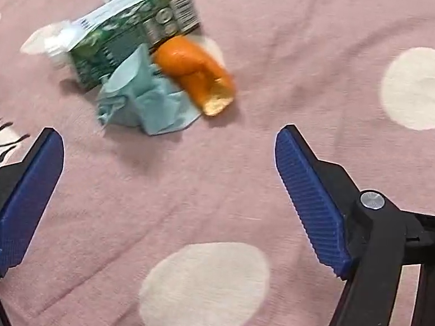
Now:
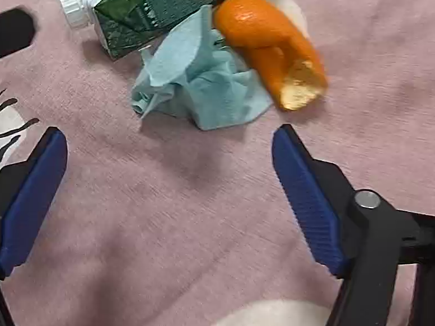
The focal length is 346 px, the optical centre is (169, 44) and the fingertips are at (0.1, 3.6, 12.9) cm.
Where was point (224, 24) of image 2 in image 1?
[160, 59]
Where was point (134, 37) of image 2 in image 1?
[98, 72]
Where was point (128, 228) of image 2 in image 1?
[96, 198]
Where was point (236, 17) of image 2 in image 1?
[168, 54]
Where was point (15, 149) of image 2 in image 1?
[12, 153]
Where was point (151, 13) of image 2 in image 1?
[109, 55]
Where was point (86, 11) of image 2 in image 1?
[64, 54]
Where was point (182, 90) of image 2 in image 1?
[130, 101]
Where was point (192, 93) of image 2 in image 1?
[138, 104]
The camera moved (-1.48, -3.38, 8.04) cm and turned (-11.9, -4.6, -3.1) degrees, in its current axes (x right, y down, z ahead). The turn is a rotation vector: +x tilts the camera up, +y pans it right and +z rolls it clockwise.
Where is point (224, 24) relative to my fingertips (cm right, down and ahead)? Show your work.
In image 1: (160, 59)
Lens distortion: small
Corrected for the turn = (160, 59) rotated by (11.9, 4.6, 3.1) degrees = (189, -13)
Disparity in y = -13 - 24 = -37 px
Pixels from centre = -13 - 44 = -57 px
Depth = (focal length · move down - pixels from centre · move ahead) / disparity = (346 · (-3.38) - (-57) · 8.04) / (-37) = (-1169.48 - (-458.28)) / (-37) = -711.2 / (-37) = 19.2 cm
Right of the camera = (x - centre x) · depth / focal length = (224 - 169) · 19.2 / 346 = 3.1 cm
Down from the camera = (y - centre y) · depth / focal length = (24 - 44) · 19.2 / 346 = -1.1 cm
Offset = (right, down, depth) - fingertips = (3.1, -1.1, 19.2) - (0.1, 3.6, 12.9) = (3.0, -4.7, 6.3) cm
Between the fingers? no
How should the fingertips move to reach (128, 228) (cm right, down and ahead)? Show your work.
In image 1: (96, 198)
Lens distortion: large, but it mostly cancels out here
Corrected for the turn = (96, 198) rotated by (11.9, 4.6, 3.1) degrees = (123, 114)
Disparity in y = 114 - 228 = -114 px
Pixels from centre = 114 - 44 = 70 px
Depth = (focal length · move down - pixels from centre · move ahead) / disparity = (346 · (-3.38) - 70 · 8.04) / (-114) = (-1169.48 - 562.8) / (-114) = -1732.28 / (-114) = 15.2 cm
Right of the camera ≈ -2.0 cm
Down from the camera ≈ 9.1 cm
Offset = (right, down, depth) - fingertips = (-2.0, 9.1, 15.2) - (0.1, 3.6, 12.9) = (-2.1, 5.5, 2.3) cm
Between the fingers? no
